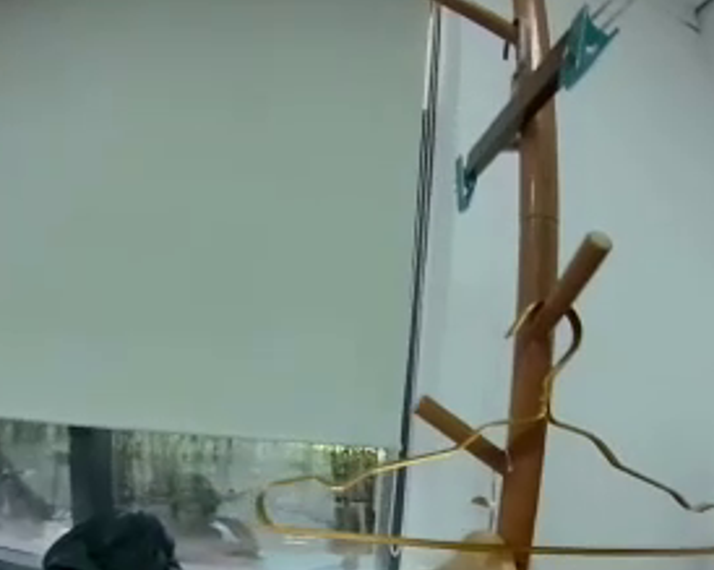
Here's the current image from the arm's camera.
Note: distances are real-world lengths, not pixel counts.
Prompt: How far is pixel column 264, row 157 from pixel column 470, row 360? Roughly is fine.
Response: ~78 cm

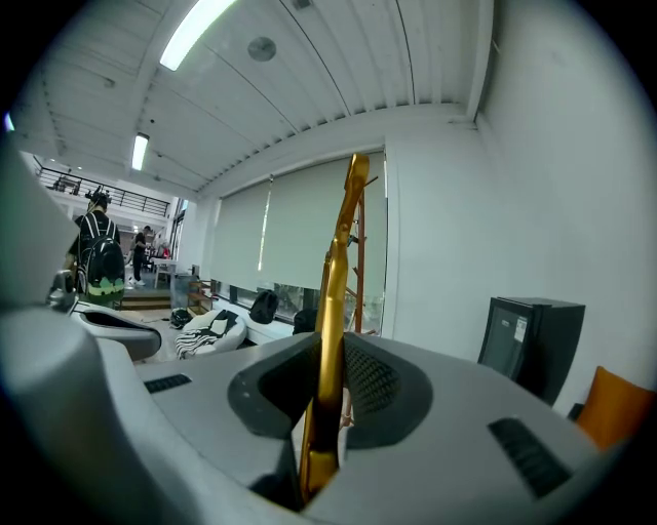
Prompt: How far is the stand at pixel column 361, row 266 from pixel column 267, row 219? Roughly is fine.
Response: ~192 cm

